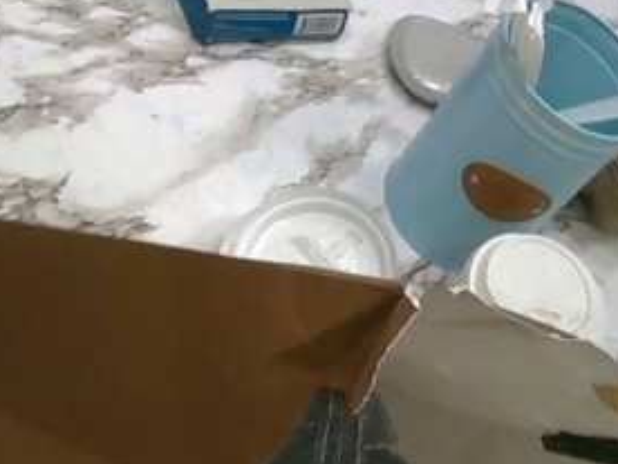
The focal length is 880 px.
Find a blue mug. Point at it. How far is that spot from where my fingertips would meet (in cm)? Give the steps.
Where the fingertips would meet: pixel (349, 415), depth ≈ 14.9 cm
Blue mug: pixel (498, 160), depth ≈ 51.1 cm
Ahead = object depth - fingertip depth = 51.1 - 14.9 = 36.2 cm
Right of the fingertips ≈ 7.1 cm
Down from the fingertips ≈ -10.3 cm
Straight-line distance = √(ahead² + right² + down²) = √(36.2² + 7.1² + (-10.3)²) = 38.3 cm
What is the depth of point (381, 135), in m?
0.631
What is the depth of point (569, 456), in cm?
25.2
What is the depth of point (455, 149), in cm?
53.2
